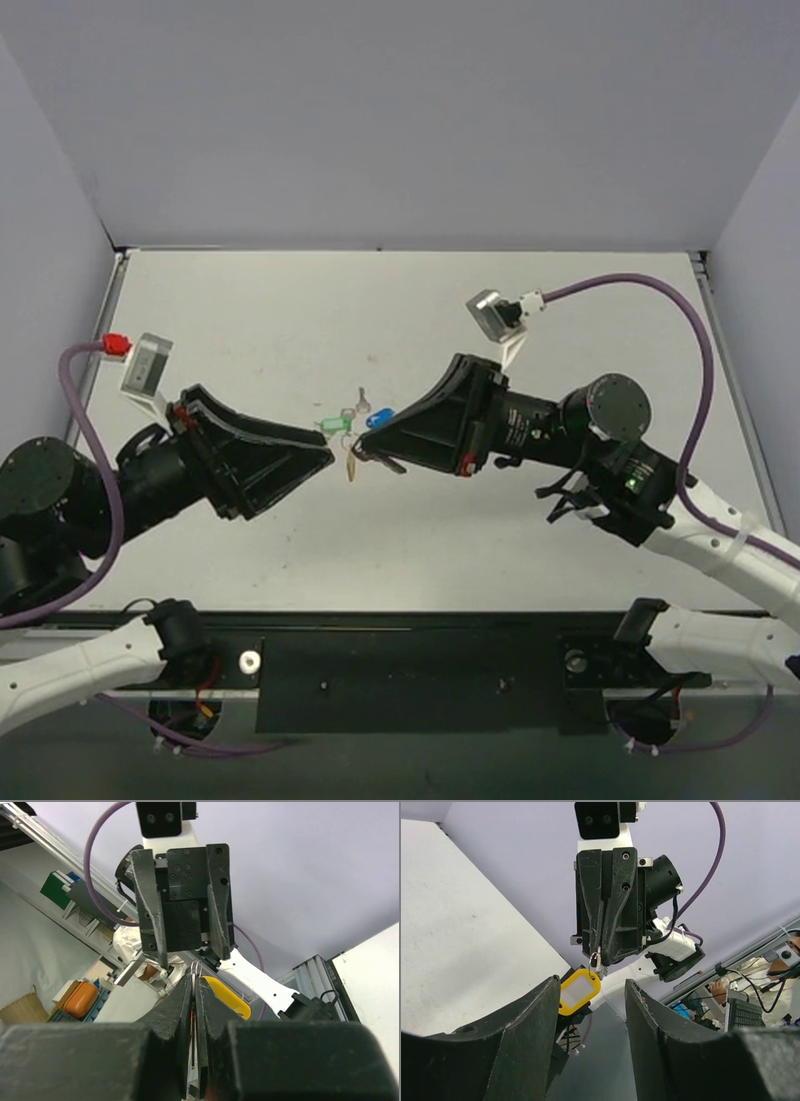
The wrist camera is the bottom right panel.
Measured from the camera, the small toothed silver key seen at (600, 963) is 171 mm away.
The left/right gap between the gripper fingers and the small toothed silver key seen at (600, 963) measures 5 mm right.
